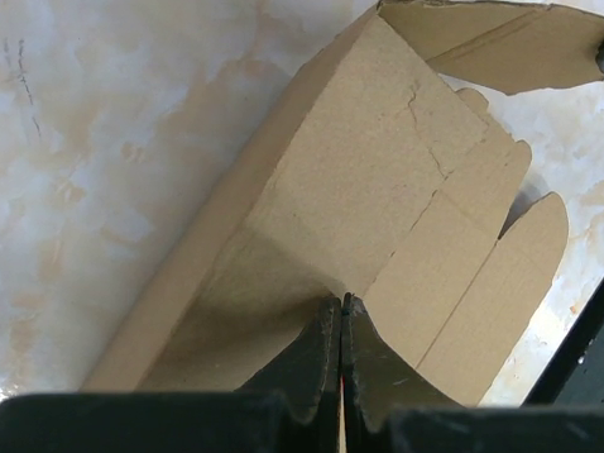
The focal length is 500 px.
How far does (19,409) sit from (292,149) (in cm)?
11.1

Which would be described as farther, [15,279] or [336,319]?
[15,279]

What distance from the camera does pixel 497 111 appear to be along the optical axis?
0.874 feet

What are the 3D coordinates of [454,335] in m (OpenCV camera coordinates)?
(0.084, 0.060, 0.263)

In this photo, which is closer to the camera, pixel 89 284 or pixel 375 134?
pixel 375 134

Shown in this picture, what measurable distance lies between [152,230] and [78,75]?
0.068m

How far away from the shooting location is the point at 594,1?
0.279 meters

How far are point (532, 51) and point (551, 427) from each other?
0.548 feet

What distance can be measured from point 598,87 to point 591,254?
103 mm

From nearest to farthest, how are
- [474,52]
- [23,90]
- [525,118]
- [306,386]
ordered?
[306,386] → [474,52] → [23,90] → [525,118]

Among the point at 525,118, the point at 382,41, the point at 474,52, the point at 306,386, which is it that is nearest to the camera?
the point at 306,386

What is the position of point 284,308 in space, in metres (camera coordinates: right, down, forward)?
(-0.005, 0.024, 0.147)

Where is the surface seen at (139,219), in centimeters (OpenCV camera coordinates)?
(-6.9, -0.3, 21.5)

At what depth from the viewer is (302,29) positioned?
0.750 feet

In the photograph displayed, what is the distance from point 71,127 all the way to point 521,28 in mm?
171

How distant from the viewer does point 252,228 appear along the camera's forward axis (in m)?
0.139

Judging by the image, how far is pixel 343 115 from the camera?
14.4 centimetres

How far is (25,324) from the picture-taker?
8.11 inches

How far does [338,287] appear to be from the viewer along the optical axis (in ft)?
0.502

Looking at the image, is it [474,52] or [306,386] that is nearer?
[306,386]

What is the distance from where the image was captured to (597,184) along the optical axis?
29.5 cm

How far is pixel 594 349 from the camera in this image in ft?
1.007

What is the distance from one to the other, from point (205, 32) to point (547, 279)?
230 millimetres
